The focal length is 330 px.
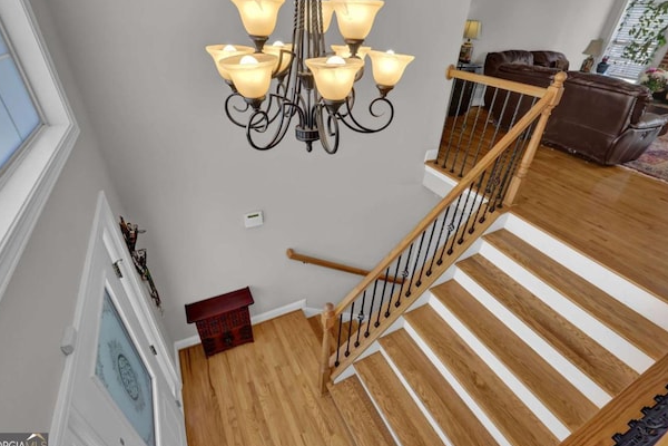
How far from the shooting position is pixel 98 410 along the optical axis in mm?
1200

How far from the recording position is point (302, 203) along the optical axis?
303cm

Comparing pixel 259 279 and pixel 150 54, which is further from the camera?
pixel 259 279

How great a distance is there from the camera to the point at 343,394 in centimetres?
272

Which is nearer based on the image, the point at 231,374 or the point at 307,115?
the point at 307,115

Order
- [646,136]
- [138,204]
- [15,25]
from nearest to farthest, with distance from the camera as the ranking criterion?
[15,25] < [138,204] < [646,136]

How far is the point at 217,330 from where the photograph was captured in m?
3.07

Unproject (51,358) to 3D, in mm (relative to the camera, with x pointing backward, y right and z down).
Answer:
(-926, -793, 380)

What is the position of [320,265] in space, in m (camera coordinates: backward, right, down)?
(-3.54, -0.15, 0.46)

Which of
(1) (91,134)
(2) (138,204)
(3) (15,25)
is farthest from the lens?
(2) (138,204)

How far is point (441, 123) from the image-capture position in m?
3.34

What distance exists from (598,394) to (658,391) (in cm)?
76

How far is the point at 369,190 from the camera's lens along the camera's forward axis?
3324 millimetres

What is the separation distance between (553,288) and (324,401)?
6.69 ft

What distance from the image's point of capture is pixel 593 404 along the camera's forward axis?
6.53 ft

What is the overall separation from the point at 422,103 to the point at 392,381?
248 centimetres

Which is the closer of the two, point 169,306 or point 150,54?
point 150,54

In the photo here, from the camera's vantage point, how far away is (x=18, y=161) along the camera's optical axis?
1.13 m

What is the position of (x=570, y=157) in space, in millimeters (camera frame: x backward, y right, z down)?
(-3899, 2843, -785)

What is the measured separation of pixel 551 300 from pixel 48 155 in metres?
3.00

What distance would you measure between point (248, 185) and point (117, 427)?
5.80 ft

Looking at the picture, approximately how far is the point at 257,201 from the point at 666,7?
8.93m

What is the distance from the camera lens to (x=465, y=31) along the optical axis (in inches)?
196
